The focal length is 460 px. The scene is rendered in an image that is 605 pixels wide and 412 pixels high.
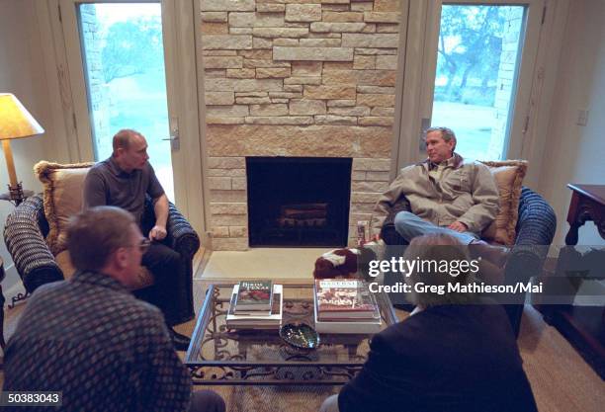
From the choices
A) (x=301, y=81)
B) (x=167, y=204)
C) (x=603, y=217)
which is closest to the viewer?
(x=603, y=217)

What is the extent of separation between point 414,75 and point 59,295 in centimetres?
280

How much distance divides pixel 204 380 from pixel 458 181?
1863 mm

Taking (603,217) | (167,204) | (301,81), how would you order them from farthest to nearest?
(301,81)
(167,204)
(603,217)

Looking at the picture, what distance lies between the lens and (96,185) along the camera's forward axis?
232 cm

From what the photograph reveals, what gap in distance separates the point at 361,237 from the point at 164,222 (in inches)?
51.5

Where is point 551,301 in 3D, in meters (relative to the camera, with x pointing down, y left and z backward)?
(0.55, -1.43, -2.62)

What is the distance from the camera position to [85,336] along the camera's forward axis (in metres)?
1.03

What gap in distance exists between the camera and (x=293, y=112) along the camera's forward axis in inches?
127

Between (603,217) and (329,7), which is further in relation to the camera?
(329,7)

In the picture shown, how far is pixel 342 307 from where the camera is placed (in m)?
1.93

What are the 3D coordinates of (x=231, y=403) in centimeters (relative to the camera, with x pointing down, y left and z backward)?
(86, 31, -199)

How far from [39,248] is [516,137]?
321 cm

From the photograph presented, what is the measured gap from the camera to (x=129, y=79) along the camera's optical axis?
11.0 ft

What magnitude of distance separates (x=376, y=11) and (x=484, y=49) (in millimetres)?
882

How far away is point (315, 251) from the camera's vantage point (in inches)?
142

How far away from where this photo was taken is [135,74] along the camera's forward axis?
333 centimetres

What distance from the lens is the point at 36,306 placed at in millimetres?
1087

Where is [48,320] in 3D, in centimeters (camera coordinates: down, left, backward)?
(26, 58, -104)

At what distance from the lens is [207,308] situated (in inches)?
81.9

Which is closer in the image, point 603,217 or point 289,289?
point 603,217

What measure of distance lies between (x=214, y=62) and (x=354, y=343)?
213 centimetres

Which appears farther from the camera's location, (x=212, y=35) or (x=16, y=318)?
(x=212, y=35)
